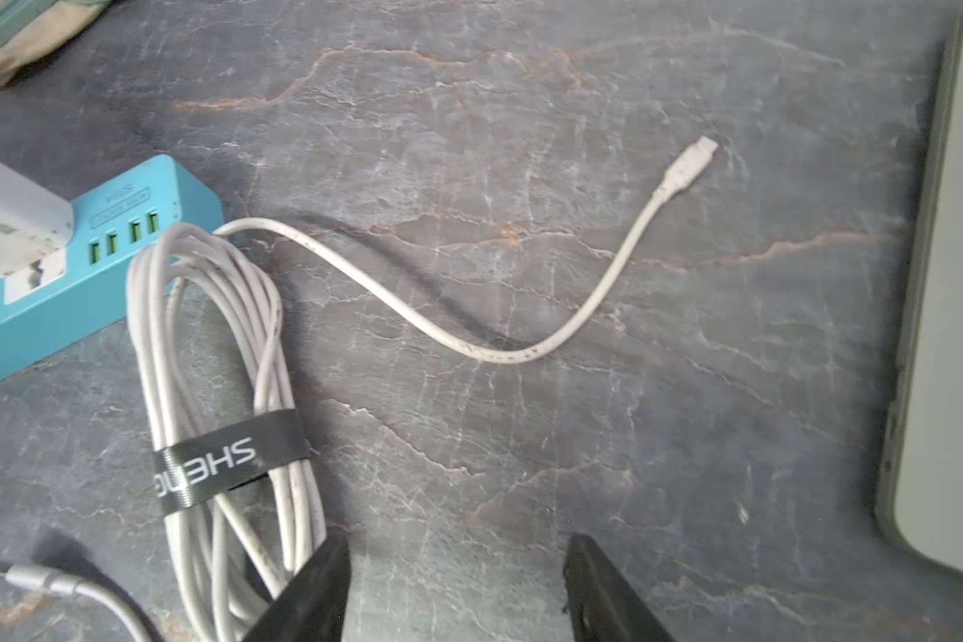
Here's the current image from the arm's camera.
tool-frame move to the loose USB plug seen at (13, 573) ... 19.7 centimeters left, 7.7 centimeters down, 4.9 centimeters forward
